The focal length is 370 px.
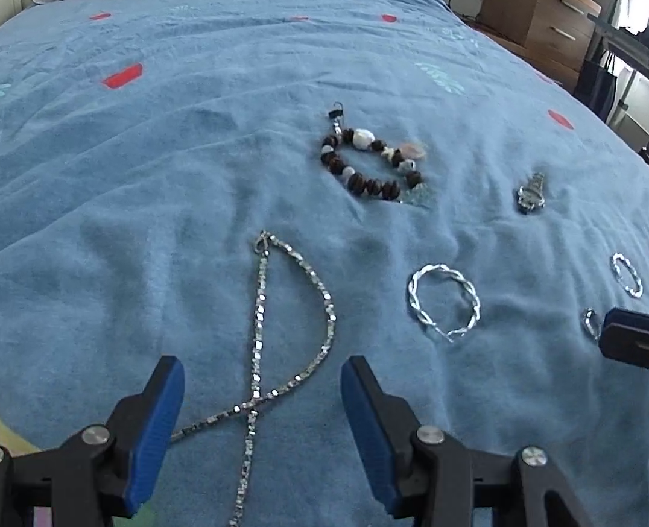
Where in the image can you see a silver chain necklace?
[260,318]

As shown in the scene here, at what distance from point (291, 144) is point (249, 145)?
0.026m

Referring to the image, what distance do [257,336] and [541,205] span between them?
231 millimetres

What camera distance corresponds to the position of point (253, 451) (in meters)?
0.116

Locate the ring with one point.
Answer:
[590, 323]

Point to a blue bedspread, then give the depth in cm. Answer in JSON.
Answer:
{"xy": [87, 198], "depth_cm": 16.6}

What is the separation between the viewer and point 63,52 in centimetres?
32.1

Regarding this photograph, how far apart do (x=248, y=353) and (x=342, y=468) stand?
2.24 inches

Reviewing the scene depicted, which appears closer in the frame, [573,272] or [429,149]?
[573,272]

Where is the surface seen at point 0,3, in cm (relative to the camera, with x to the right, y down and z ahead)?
(-129.0, -113.4, 79.3)

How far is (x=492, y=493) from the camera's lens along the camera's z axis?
0.068 meters

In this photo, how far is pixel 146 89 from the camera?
0.814 feet

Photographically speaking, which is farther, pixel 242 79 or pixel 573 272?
pixel 242 79

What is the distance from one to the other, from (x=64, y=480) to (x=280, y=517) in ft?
0.255

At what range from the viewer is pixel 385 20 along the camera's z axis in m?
0.582

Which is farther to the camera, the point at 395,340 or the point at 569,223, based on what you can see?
the point at 569,223

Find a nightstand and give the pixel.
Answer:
(539, 5)

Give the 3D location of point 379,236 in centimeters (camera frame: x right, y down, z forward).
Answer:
(2.8, -1.4, 18.7)

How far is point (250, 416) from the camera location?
0.123m

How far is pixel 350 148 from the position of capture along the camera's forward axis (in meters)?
0.235

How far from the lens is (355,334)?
0.496ft
